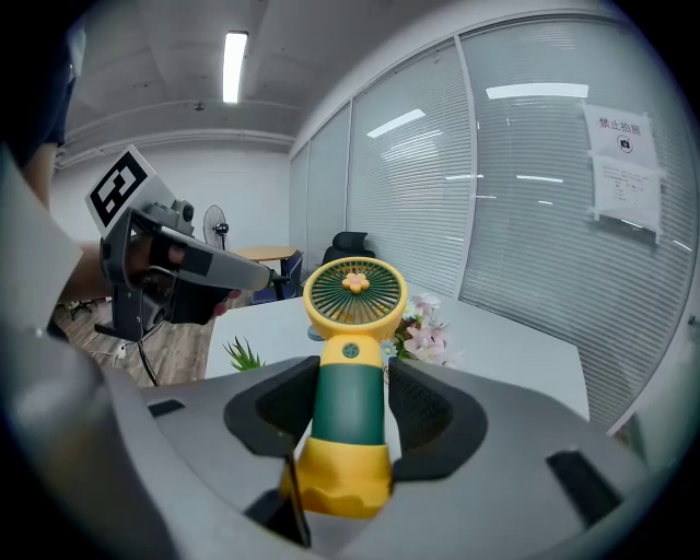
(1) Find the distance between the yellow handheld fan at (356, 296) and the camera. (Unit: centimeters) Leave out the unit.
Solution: 12.1
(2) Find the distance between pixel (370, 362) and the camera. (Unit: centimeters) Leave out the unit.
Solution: 9.6
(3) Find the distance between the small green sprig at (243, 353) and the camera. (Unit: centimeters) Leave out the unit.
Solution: 23.6
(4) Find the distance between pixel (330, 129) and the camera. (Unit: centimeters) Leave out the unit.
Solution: 153.1
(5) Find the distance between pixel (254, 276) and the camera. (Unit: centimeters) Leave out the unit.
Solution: 13.1
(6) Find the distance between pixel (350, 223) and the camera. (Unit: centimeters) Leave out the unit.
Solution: 145.7
